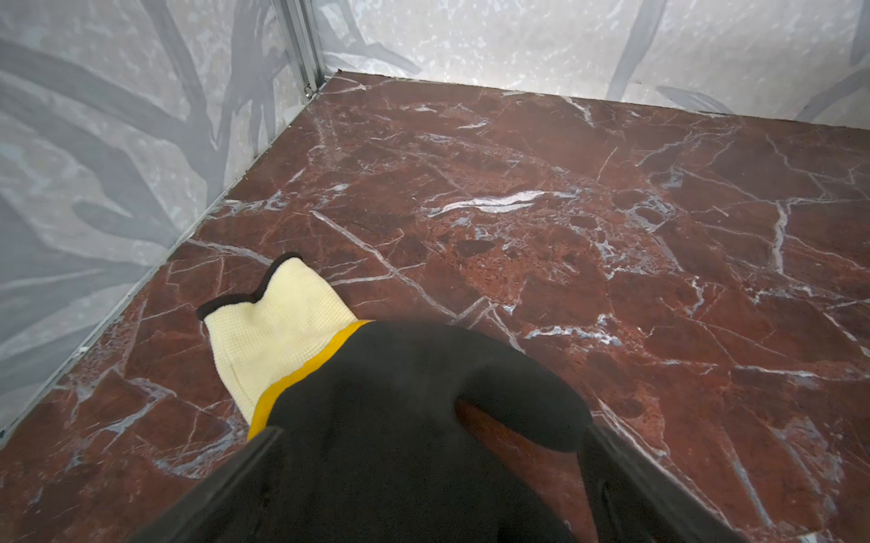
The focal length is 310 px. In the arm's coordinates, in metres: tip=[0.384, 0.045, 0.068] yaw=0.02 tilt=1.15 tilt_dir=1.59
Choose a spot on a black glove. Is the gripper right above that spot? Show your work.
Black glove: pixel (400, 399)
Where the gripper would land: (433, 460)
Gap right in the picture: about -0.015 m
Gap up in the picture: about 0.022 m
Picture right, in the arm's axes = (cos(yaw), sin(yaw)) = (cos(0.02), sin(0.02)) = (1.000, 0.020)
Picture up, in the arm's axes = (-sin(yaw), cos(yaw)) = (-0.020, 1.000)
Move = gap right * picture right + gap up * picture up = -0.015 * (1.000, 0.020) + 0.022 * (-0.020, 1.000) = (-0.015, 0.022) m
New position = tip + move = (0.384, 0.045) + (-0.015, 0.022) = (0.369, 0.067) m
Length of the move = sqrt((-0.015)^2 + 0.022^2) = 0.027 m
Lined up (within 0.02 m)? 0.027 >= 0.02, so no
